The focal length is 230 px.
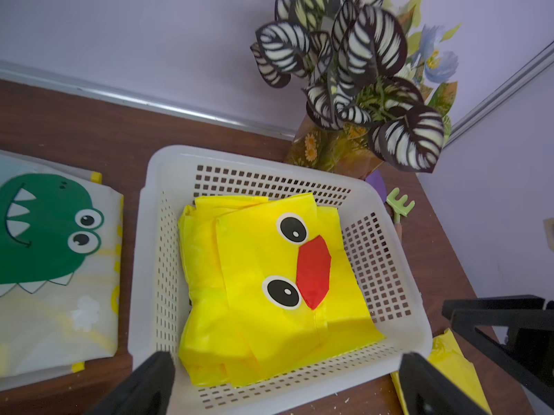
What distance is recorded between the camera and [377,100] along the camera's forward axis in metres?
0.26

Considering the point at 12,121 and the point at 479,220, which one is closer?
the point at 12,121

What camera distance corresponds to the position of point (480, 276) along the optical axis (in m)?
0.59

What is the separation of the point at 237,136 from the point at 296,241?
249mm

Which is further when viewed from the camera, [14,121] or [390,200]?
[390,200]

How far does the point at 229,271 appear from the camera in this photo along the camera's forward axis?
298 mm

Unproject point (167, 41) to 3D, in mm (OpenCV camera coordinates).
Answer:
(-167, -237, 385)

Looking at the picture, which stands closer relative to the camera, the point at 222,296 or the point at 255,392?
the point at 255,392

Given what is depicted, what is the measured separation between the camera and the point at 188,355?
0.803 ft

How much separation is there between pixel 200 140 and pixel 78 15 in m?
0.20

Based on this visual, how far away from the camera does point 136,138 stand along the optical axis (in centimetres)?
39.4

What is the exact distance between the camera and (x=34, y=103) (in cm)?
35.7

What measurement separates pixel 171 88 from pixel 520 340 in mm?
555

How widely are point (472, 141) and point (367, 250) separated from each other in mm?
544

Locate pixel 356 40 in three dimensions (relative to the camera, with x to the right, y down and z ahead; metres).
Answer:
(0.077, -0.150, 0.232)

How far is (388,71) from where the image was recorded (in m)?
0.23

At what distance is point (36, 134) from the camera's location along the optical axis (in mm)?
336

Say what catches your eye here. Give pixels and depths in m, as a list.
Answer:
- raincoat (250, 250): 0.321 m
- basket (140, 250): 0.212 m
